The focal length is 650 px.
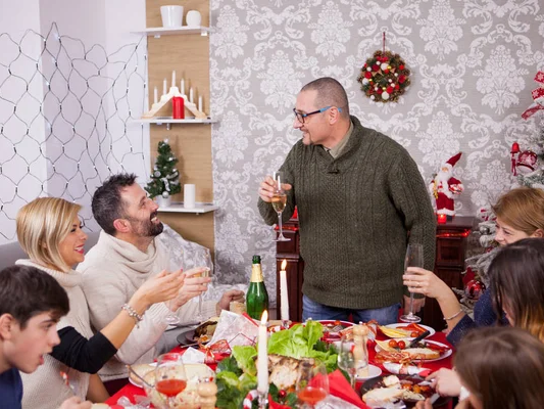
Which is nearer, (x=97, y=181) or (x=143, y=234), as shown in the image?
(x=143, y=234)

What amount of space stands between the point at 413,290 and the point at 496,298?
1.61 ft

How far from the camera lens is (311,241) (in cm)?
296

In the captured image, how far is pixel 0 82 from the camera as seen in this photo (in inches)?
170

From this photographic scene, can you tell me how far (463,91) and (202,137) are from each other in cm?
201

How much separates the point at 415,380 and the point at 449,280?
2468 mm

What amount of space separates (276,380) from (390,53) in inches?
133

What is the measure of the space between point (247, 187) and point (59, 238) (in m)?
2.98

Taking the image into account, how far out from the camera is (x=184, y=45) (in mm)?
5083

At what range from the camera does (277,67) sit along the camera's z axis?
4.92 m

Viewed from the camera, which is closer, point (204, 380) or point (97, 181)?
point (204, 380)

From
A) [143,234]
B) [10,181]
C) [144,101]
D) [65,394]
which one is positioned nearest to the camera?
[65,394]

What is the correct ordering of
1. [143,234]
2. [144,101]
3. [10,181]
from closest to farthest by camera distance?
[143,234] < [10,181] < [144,101]

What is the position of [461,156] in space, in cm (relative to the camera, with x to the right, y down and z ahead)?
(136, -34, 465)

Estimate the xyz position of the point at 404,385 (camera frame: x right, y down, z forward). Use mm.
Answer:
(389, 532, 1899)

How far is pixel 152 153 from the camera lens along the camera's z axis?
5.26m

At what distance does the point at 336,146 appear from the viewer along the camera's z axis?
115 inches

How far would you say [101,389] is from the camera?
2.27 m

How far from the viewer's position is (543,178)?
3837 mm

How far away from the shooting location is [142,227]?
259 cm

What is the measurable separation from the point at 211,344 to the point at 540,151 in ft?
8.55

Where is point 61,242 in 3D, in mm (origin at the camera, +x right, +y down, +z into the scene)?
(-713, 130, 2196)

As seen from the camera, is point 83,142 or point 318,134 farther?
point 83,142
